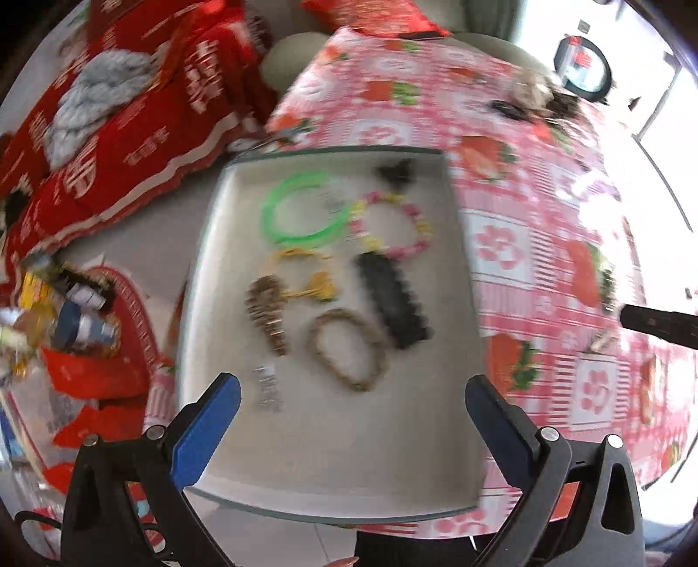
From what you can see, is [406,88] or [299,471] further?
[406,88]

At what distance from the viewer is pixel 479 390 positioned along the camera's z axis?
0.092 m

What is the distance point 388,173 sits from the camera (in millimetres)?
231

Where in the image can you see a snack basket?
(79, 332)

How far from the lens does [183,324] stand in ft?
0.568

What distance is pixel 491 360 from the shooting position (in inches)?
7.39

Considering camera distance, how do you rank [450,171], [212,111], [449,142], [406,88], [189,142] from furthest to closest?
[189,142] → [212,111] → [406,88] → [449,142] → [450,171]

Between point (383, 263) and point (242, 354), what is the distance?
0.131 meters

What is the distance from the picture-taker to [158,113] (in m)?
0.585

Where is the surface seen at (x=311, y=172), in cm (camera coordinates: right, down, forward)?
(-3.9, -12.1, 23.7)

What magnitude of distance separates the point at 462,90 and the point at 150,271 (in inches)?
45.25

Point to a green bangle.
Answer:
[306,210]

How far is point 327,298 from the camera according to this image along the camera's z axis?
0.656 ft

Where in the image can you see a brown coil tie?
(266,314)

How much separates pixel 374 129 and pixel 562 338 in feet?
0.982

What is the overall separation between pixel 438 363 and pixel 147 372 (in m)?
0.516

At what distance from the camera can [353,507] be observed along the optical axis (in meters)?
0.145

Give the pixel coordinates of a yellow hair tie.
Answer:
[313, 281]

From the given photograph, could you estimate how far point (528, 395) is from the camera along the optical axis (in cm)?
17.6

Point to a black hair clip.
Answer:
(393, 301)

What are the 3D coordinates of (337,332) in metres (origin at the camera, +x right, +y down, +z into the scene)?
(-0.011, 0.025, 0.195)

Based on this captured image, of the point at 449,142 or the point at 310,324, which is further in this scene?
the point at 449,142

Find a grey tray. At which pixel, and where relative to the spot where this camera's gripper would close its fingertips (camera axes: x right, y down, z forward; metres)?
[463, 305], offset (0.082, -0.029, 0.056)
